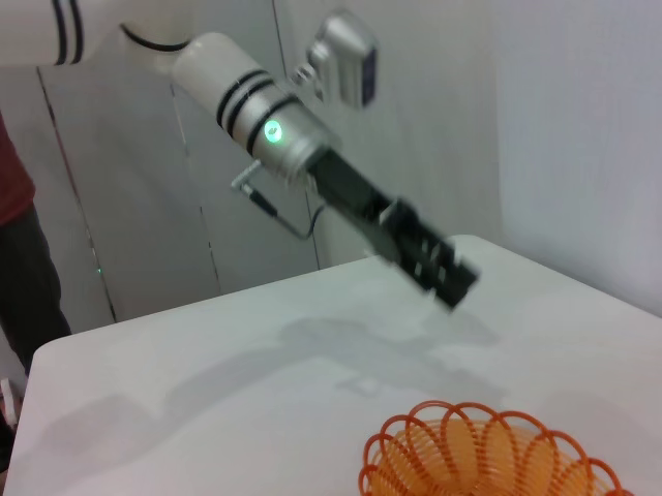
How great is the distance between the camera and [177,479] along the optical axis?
0.494 meters

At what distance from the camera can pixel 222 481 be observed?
486 mm

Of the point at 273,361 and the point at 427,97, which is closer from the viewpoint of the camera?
the point at 273,361

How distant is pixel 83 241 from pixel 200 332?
1.226 meters

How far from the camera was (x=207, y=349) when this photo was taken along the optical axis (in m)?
0.695

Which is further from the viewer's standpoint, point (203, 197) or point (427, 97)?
point (203, 197)

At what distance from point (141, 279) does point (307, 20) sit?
0.902 m

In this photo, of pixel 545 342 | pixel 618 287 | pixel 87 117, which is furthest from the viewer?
pixel 87 117

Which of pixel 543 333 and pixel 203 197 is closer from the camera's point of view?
pixel 543 333

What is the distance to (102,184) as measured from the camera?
5.861ft

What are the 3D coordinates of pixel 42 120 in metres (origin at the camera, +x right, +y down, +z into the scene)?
(-0.790, -0.347, 1.694)

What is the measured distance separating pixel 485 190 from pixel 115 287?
128.2cm

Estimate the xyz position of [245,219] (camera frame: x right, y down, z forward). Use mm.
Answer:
(-297, -97, 2010)

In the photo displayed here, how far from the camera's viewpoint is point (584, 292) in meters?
0.709

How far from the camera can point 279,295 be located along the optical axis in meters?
0.811

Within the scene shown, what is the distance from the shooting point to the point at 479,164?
3.288ft

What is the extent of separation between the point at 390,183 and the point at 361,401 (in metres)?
0.865

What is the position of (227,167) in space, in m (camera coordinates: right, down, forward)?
(-0.342, -0.253, 1.934)

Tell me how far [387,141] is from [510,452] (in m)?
0.998

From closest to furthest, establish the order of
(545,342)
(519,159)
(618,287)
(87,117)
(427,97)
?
(545,342) < (618,287) < (519,159) < (427,97) < (87,117)

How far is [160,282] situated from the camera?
1.936 m

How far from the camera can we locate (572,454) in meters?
0.468

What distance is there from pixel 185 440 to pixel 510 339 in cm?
32.6
